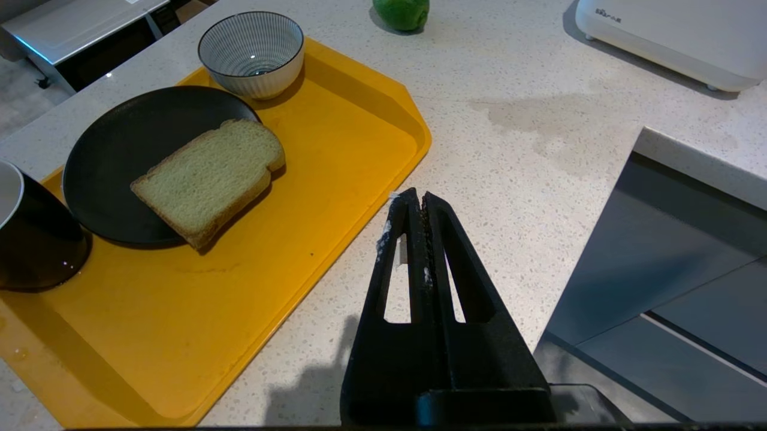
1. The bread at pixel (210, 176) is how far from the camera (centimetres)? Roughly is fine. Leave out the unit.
37
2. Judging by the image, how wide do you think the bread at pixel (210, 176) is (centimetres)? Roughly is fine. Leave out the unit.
13
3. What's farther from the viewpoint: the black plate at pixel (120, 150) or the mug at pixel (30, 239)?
black plate
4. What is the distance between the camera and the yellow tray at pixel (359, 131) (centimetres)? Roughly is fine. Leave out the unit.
45
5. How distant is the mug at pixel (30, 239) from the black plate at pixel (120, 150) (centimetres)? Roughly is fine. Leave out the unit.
14
